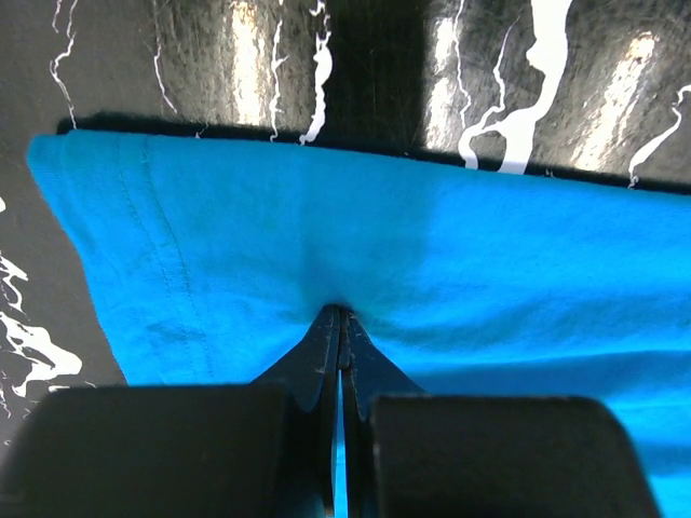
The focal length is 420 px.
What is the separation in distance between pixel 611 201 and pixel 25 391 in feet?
0.803

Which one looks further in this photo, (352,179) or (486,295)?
(486,295)

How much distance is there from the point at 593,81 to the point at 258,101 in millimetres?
81

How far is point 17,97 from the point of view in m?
0.106

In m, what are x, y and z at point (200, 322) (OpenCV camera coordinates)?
(-0.051, 0.021, 0.147)

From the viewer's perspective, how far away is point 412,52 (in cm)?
9.7

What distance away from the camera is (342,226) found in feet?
0.405

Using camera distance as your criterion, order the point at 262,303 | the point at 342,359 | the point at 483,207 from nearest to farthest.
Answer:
the point at 342,359 → the point at 483,207 → the point at 262,303

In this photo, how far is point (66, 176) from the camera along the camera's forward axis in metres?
0.113

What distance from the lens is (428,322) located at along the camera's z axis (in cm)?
14.2

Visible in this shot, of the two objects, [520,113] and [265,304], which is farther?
[265,304]

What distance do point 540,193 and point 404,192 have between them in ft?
0.123

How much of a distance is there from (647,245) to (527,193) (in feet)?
0.133

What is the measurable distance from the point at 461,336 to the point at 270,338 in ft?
0.219

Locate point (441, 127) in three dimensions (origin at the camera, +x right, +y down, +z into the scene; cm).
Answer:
(2.4, -3.5, 10.8)

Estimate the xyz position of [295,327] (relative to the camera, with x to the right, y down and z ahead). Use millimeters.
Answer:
(-18, 22, 146)

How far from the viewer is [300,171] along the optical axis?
114 mm

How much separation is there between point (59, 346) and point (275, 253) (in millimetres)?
109

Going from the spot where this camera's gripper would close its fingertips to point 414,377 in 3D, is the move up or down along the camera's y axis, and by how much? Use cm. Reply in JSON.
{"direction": "down", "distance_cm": 2.4}

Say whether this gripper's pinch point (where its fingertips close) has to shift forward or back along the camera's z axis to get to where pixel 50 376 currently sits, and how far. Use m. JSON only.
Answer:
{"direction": "forward", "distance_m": 0.033}

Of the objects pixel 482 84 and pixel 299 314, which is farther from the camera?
pixel 299 314

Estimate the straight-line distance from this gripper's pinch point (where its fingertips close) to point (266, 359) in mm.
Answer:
33

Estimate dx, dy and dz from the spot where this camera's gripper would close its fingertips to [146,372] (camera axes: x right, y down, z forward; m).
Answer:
(-0.077, 0.024, 0.016)

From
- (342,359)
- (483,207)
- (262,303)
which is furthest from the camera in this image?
(262,303)

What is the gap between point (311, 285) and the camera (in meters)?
0.136

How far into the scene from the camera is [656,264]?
0.125 meters

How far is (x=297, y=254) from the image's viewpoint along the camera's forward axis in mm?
129
